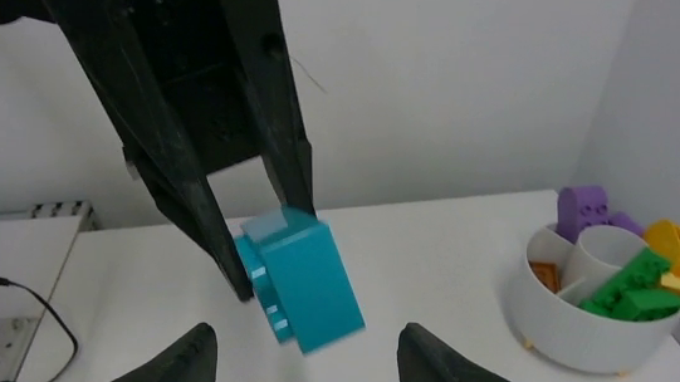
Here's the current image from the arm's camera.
In an unmirrored copy of the camera image, which side of the teal lego at 287,248 would the large yellow lego at 678,244 appear on: right or left?
A: right
B: left

A

If a robot sorting these two by position mixed up its rule and ordered them right-to-left instead of left-to-right, which comes first, the teal lego at 287,248 or the large yellow lego at 678,244?
A: the teal lego
B: the large yellow lego

B

